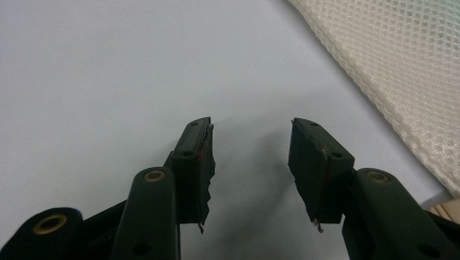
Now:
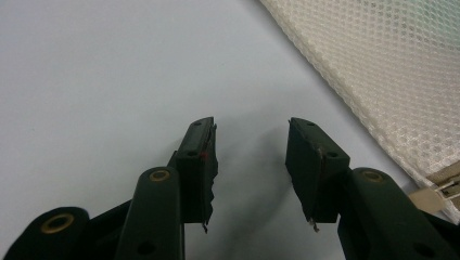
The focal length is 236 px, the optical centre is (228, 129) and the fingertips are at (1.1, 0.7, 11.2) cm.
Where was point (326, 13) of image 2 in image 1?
[360, 20]
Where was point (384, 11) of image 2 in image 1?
[421, 20]
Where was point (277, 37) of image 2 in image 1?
[309, 41]
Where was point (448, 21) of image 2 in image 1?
out of view
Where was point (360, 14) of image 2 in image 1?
[395, 22]
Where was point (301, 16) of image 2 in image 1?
[335, 22]
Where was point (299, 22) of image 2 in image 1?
[334, 27]
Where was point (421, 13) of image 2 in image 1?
[458, 23]
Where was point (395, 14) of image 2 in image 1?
[432, 23]
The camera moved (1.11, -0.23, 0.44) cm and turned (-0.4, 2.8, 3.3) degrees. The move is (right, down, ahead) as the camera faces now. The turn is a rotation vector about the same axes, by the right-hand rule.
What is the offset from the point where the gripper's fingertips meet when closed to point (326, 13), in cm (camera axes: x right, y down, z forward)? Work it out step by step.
Same point in image 1: (360, 20)
Lens distortion: small, but the point shifts too little to triangulate reliably
Depth by eye: about 14.5 cm
Right of the camera = (x - centre x) * depth / focal length = (326 - 228) * 14.5 / 236 = 6.0 cm
Down from the camera = (y - centre y) * depth / focal length = (13 - 129) * 14.5 / 236 = -7.1 cm
Offset = (right, down, depth) - fingertips = (6.0, -7.1, 14.5) - (1.1, 0.7, 11.2) = (4.9, -7.8, 3.3) cm
If I closed now, would that point be between the fingertips? no
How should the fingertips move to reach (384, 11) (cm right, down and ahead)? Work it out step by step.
Same point in image 1: (421, 20)
Lens distortion: small
With the camera's turn undone = (421, 20) rotated by (0.4, -2.8, -3.3) degrees = (397, 12)
Disparity in x = 397 - 384 = 13 px
Pixels from centre = 397 - 228 = 169 px
Depth = (focal length * move right - pixels from centre * move ahead) / disparity = (236 * 1.11 - 169 * 0.44) / 13 = (261.96 - 74.36) / 13 = 187.6 / 13 = 14.4 cm
Right of the camera: about 9.6 cm
Down from the camera: about -7.3 cm
Offset = (right, down, depth) - fingertips = (9.6, -7.3, 14.4) - (1.1, 0.7, 11.2) = (8.5, -8.0, 3.2) cm
If I closed now, would that point be between the fingertips? no
